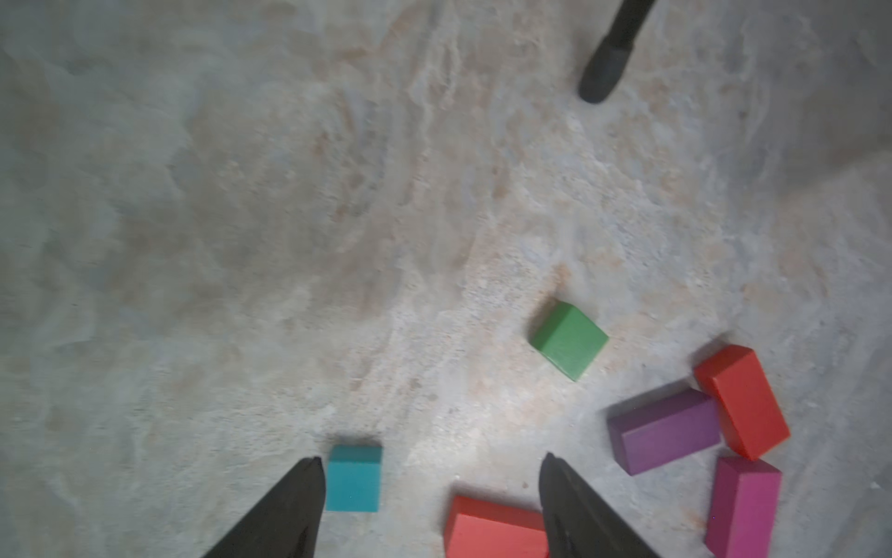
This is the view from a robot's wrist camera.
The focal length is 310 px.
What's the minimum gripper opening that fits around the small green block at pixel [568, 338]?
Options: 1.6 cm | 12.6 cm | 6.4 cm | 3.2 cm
3.2 cm
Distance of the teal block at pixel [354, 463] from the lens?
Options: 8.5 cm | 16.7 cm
16.7 cm
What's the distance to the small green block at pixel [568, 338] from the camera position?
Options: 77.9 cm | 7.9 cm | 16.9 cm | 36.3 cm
16.9 cm
